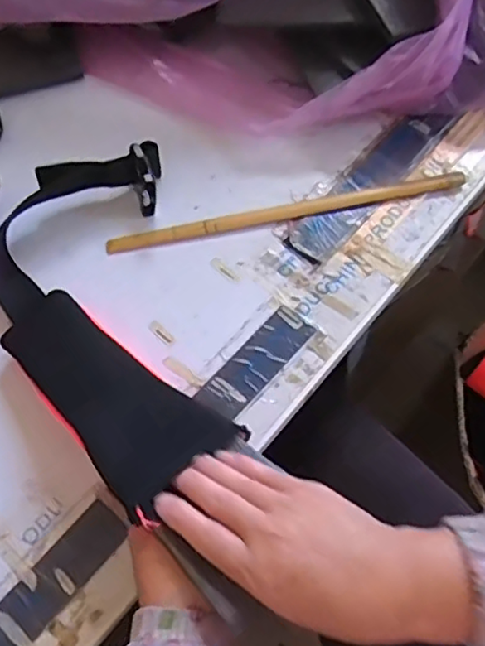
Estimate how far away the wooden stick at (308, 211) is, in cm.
57.9
